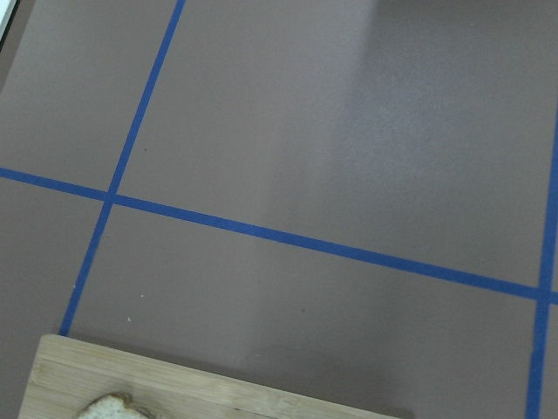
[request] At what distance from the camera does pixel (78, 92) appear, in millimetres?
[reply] 443 mm
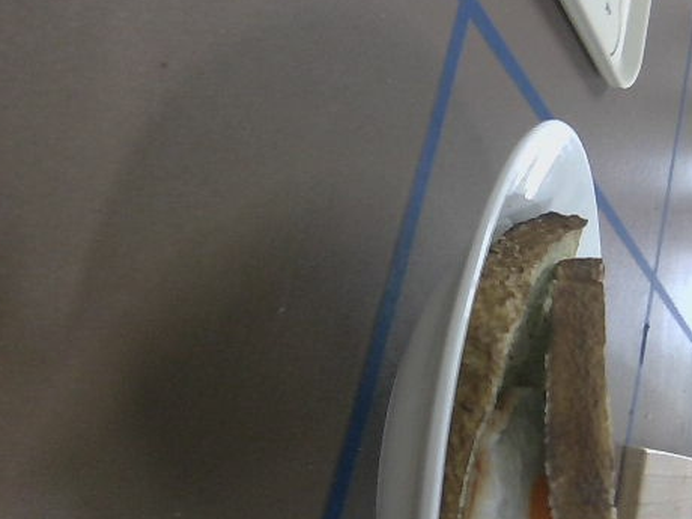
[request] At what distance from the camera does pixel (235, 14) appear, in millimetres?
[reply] 204 mm
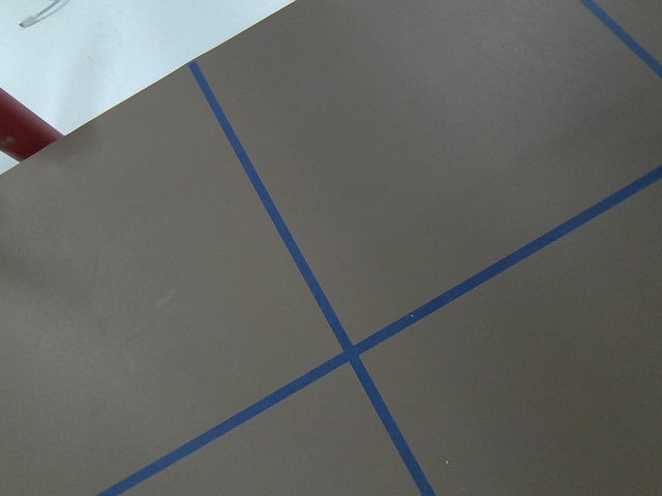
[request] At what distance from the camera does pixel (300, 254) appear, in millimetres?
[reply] 483 mm
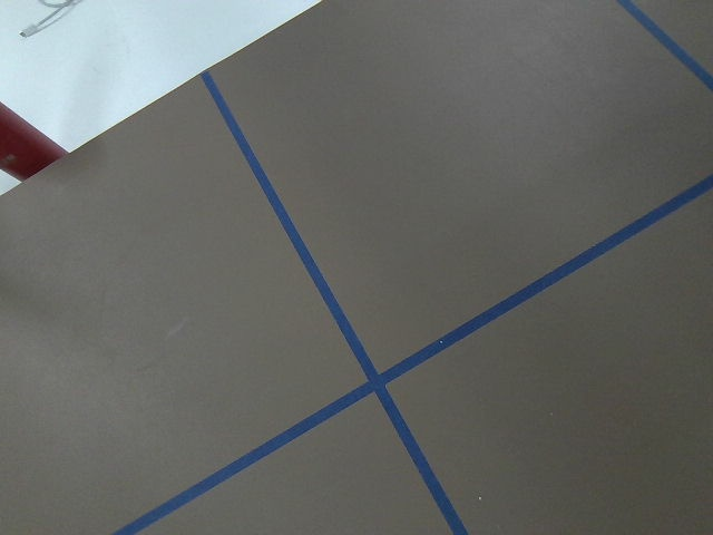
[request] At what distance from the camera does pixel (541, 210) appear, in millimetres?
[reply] 466 mm
